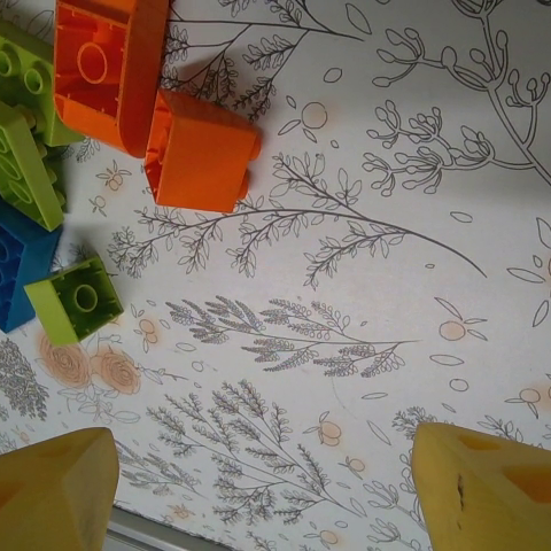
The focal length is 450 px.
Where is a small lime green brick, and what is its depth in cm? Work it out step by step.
Location: (74, 303)
Edge pixels: (39, 319), (113, 286)
Span in pixels = √((113 - 39)² + (319 - 286)²) = 81 px
True span ≈ 3.6 cm
Depth = focal length × true span / span in pixels = 450 × 3.6 / 81 = 20.0 cm
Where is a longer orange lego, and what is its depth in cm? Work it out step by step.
Location: (109, 40)
Edge pixels: (55, 73), (157, 78)
Span in pixels = √((157 - 55)² + (78 - 73)²) = 102 px
True span ≈ 3.7 cm
Depth = focal length × true span / span in pixels = 450 × 3.7 / 102 = 16.3 cm
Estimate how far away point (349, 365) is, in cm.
18.3
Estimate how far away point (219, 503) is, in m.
0.25
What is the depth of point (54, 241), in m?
0.22
